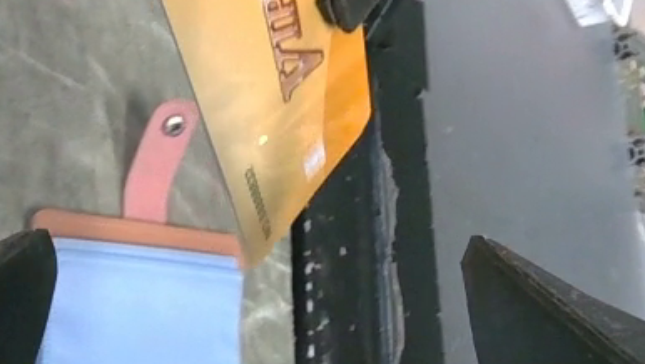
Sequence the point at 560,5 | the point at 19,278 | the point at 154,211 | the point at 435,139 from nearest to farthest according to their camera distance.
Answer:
the point at 19,278
the point at 154,211
the point at 435,139
the point at 560,5

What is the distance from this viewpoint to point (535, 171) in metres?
0.595

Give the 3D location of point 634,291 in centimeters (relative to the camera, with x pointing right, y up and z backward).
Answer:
(29.8, -10.5, -70.9)

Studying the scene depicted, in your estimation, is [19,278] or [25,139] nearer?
[19,278]

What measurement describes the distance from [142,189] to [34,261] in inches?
6.70

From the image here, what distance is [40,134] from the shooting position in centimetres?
27.7

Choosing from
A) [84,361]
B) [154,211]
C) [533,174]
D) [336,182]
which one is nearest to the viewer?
[84,361]

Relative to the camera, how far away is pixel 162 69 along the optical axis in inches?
12.93

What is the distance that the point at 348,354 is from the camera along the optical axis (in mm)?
389

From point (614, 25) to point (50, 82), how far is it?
0.686 meters

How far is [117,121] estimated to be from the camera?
1.001 ft

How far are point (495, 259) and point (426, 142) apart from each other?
35.1cm

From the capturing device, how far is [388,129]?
44.6 cm

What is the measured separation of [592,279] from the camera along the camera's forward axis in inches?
25.32

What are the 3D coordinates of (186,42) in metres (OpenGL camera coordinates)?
(-0.024, 0.024, -0.125)

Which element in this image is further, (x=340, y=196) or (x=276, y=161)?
(x=340, y=196)

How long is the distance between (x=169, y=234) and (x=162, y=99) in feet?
0.207

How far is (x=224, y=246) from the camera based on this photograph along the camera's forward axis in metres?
0.333

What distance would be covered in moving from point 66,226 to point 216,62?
0.168m

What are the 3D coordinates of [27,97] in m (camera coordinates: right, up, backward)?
(-0.116, 0.033, -0.276)

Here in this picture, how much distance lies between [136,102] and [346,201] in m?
0.142

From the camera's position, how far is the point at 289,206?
0.549 feet
